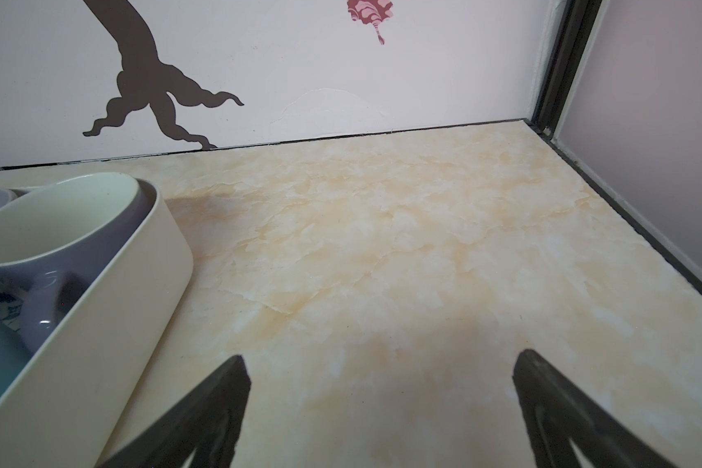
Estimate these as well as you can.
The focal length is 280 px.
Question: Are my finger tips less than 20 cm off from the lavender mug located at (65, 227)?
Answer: No

